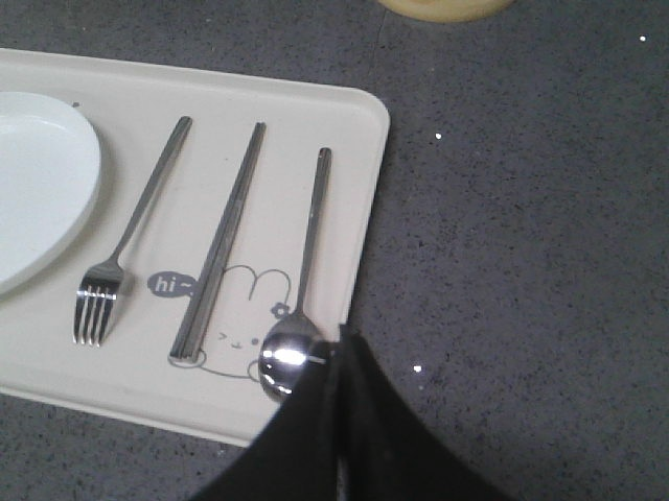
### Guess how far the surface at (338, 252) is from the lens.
~33.0 centimetres

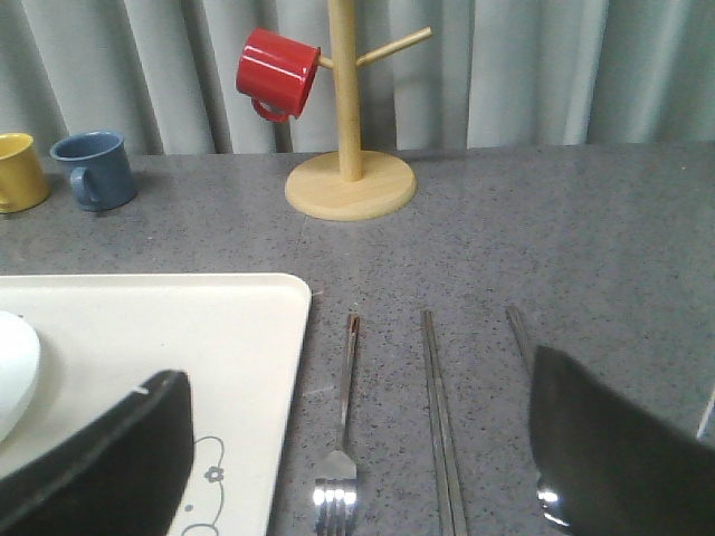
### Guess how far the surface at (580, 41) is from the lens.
~62.6 centimetres

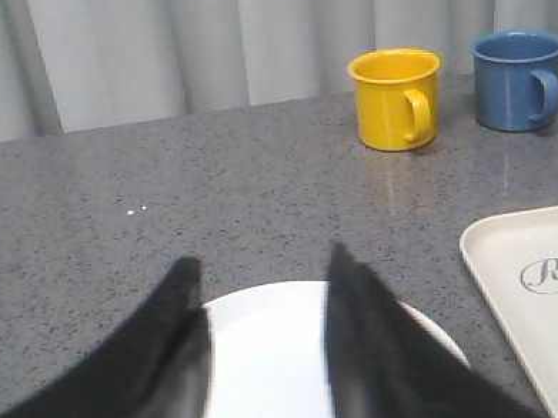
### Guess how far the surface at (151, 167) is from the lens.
~62.9 centimetres

